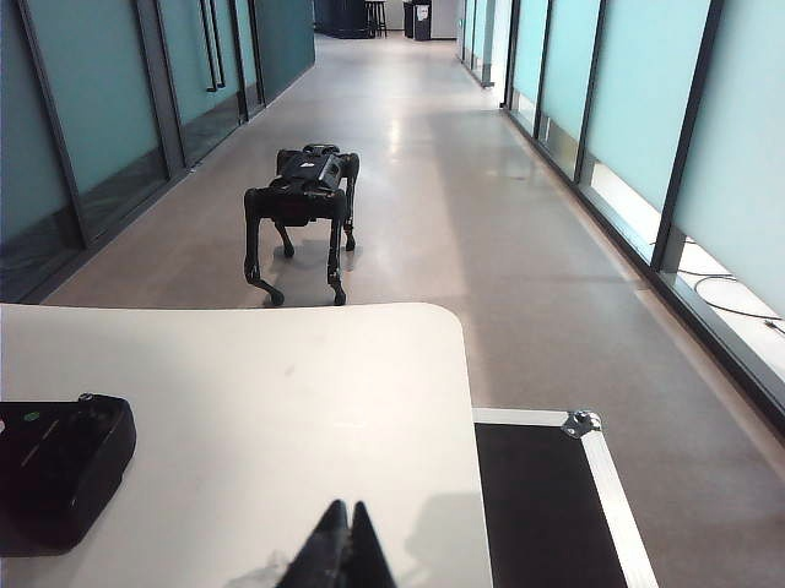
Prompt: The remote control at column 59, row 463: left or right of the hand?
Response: left

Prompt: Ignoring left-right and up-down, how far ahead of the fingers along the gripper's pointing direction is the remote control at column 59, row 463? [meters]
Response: 0.18

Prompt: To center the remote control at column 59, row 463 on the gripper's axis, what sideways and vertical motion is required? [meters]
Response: left by 0.21 and down by 0.20

